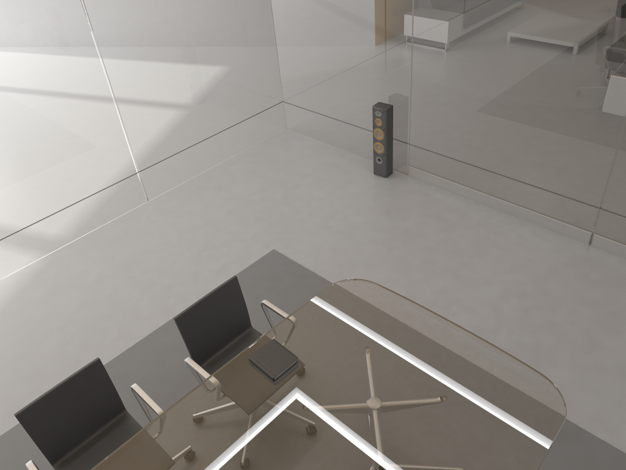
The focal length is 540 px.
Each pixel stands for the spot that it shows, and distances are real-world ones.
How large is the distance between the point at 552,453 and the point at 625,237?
186 cm

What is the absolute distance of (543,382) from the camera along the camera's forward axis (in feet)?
7.90

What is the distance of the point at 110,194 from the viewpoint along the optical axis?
490cm

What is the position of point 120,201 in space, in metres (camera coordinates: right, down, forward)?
(-1.78, -0.31, 5.00)

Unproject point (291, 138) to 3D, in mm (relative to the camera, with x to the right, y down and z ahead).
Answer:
(-241, -1068, 6014)

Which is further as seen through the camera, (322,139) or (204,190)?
(322,139)

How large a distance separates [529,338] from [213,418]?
2167 millimetres

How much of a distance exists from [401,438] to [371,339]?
0.55 meters

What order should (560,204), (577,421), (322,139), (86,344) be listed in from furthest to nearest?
(322,139) > (560,204) > (86,344) > (577,421)

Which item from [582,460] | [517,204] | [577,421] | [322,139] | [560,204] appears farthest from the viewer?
[322,139]

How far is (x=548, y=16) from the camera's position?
3577 millimetres

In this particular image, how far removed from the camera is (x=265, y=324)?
150 inches

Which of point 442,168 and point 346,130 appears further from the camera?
point 346,130

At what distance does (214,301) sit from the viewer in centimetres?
296

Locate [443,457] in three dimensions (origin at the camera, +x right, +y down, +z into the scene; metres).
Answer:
(0.52, 0.89, 2.17)

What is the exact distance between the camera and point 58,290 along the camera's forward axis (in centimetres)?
430

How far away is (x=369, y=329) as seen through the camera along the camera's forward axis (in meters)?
2.74

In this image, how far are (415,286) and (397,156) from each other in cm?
164

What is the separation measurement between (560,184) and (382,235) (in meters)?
1.41

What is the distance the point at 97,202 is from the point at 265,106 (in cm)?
206

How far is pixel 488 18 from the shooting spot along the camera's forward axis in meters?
3.87

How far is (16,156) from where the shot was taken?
13.8 ft

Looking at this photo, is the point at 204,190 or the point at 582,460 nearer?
the point at 582,460
